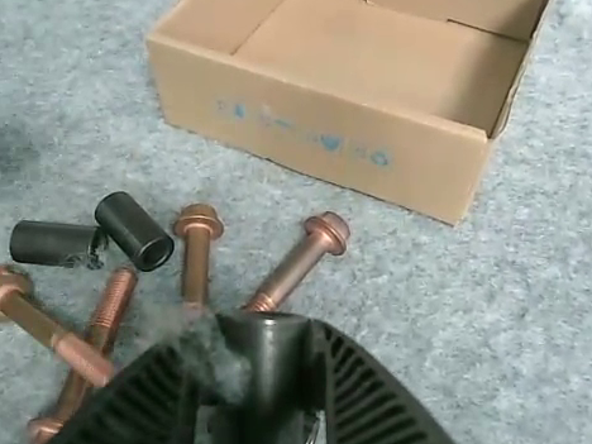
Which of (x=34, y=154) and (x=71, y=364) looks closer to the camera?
(x=71, y=364)

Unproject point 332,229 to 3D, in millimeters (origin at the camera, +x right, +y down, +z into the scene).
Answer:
(15, 3, 230)

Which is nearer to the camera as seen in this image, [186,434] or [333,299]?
[186,434]

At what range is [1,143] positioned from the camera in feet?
0.91

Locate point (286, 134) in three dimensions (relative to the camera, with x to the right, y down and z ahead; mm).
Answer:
(-4, -38, 251)

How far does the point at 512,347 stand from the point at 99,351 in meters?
0.15

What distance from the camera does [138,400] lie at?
9.7 cm

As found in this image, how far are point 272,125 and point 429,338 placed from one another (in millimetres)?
111

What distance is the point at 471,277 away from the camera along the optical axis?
0.23 m

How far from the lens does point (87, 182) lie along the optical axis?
10.33 inches

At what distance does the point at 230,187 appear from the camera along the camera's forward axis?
0.856 ft

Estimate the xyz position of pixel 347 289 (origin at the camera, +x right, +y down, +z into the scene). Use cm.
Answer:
(2.1, 2.7, 22.8)

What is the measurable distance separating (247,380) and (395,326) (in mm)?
113

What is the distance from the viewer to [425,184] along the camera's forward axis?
0.24 m

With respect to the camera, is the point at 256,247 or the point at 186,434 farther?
the point at 256,247

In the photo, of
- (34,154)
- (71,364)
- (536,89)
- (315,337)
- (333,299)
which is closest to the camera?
(315,337)

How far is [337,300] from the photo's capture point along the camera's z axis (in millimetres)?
225

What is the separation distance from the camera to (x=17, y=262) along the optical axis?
0.24 metres

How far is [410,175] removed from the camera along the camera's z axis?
0.775ft

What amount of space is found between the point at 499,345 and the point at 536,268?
41mm

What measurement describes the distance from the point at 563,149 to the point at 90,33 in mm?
266

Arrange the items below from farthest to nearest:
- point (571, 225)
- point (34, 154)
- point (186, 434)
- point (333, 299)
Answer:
1. point (34, 154)
2. point (571, 225)
3. point (333, 299)
4. point (186, 434)

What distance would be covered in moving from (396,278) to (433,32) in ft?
0.56
